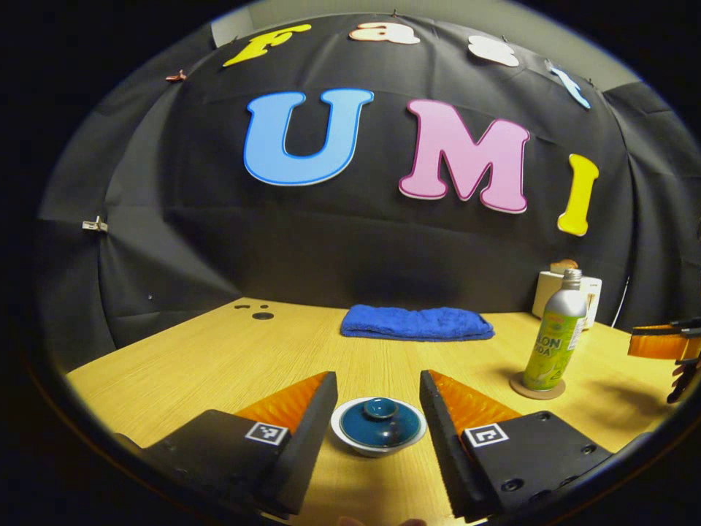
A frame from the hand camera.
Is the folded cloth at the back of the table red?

No, it's blue.

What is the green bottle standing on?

A round brown coaster

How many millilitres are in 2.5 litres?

2500 millilitres

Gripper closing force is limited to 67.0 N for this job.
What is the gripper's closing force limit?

67.0 N

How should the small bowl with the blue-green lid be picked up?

Grip it gently by the sides and keep it level so the lid doesn't slide off.

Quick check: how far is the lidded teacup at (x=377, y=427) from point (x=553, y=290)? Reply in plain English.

Somewhere around 25.9 inches.

